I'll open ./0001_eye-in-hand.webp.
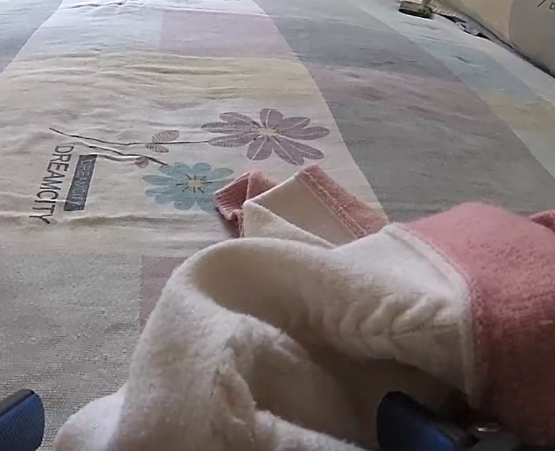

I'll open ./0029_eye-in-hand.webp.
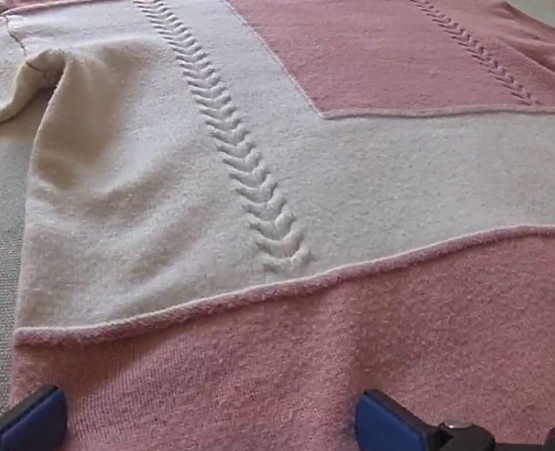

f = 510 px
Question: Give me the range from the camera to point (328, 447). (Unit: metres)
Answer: In this image, the depth of point (328, 447) is roughly 0.146 m.

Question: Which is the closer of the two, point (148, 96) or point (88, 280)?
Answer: Comparing how far point (148, 96) and point (88, 280) are from the camera, the nearer is point (88, 280).

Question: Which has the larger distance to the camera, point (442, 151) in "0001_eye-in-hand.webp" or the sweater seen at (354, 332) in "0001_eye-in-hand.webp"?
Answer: Between point (442, 151) in "0001_eye-in-hand.webp" and the sweater seen at (354, 332) in "0001_eye-in-hand.webp", the one lying at greater depth is point (442, 151) in "0001_eye-in-hand.webp".

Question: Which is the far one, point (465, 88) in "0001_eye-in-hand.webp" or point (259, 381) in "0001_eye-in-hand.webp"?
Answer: Looking at point (465, 88) in "0001_eye-in-hand.webp" and point (259, 381) in "0001_eye-in-hand.webp", the one further back is point (465, 88) in "0001_eye-in-hand.webp".

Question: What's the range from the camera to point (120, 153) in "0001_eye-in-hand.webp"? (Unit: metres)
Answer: The distance from the camera to point (120, 153) in "0001_eye-in-hand.webp" comes out to 0.386 m.

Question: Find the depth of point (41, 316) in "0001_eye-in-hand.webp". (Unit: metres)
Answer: The image puts point (41, 316) in "0001_eye-in-hand.webp" at a depth of 0.240 m.

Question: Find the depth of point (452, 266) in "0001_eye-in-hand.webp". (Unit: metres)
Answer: Point (452, 266) in "0001_eye-in-hand.webp" lies at roughly 0.134 m from the camera.

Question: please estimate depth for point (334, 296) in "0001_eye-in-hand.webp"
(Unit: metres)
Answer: The range from the camera to point (334, 296) in "0001_eye-in-hand.webp" is 0.136 m.

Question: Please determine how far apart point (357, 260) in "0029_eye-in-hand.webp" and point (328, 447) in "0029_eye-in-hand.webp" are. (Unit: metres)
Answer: Between point (357, 260) in "0029_eye-in-hand.webp" and point (328, 447) in "0029_eye-in-hand.webp", the distance is 0.080 m.

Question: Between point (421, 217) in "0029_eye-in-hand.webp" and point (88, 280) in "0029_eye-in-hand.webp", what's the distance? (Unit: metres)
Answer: A straight line from point (421, 217) in "0029_eye-in-hand.webp" to point (88, 280) in "0029_eye-in-hand.webp" would be 0.146 m long.

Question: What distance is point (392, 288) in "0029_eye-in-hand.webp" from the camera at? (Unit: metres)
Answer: The depth of point (392, 288) in "0029_eye-in-hand.webp" is 0.197 m.

